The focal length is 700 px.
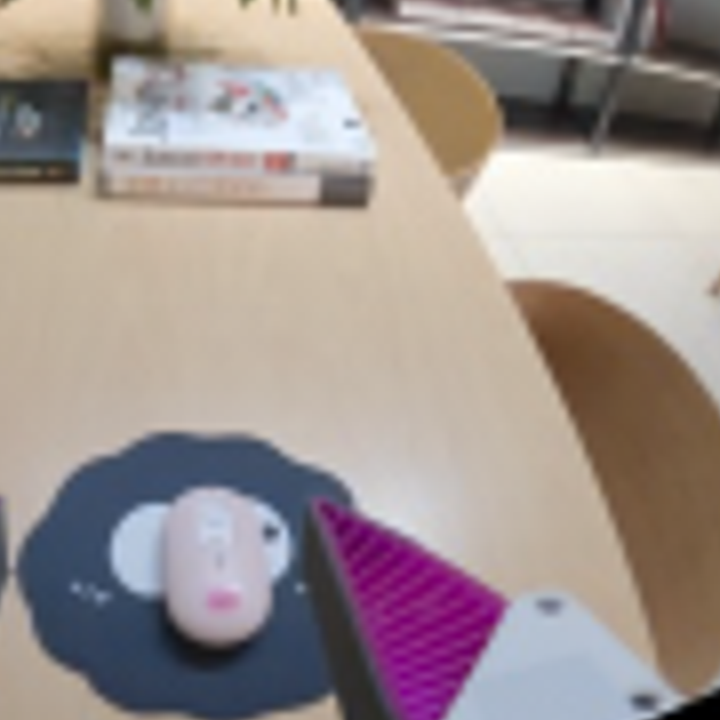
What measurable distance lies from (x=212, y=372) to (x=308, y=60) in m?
0.60

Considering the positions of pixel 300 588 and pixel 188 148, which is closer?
pixel 300 588

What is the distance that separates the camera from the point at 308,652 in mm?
386

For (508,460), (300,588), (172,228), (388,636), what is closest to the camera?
(388,636)

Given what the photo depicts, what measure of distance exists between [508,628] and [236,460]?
367 millimetres

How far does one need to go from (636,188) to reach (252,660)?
2604 millimetres

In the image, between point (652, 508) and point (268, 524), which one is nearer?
point (268, 524)

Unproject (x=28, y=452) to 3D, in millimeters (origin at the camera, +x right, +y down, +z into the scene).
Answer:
(-213, 67, 424)

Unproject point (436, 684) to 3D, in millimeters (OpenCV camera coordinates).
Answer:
(15, 49, 97)

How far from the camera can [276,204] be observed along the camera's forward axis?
0.67 metres

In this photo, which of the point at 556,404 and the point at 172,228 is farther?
the point at 172,228

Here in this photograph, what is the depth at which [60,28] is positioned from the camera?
2.814 ft

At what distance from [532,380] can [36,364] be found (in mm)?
396

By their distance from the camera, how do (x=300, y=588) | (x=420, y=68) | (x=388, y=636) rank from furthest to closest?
(x=420, y=68), (x=300, y=588), (x=388, y=636)

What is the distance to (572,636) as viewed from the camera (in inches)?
4.17

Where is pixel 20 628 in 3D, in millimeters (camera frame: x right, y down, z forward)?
(-179, 162, 346)

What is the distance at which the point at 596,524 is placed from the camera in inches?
19.61

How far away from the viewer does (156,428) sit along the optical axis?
46.5 cm

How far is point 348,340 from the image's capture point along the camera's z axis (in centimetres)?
56.7

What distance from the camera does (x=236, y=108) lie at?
68.4cm

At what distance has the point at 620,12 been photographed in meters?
2.33

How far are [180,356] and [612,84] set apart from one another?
2448 millimetres

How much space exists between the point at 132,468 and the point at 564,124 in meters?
2.70
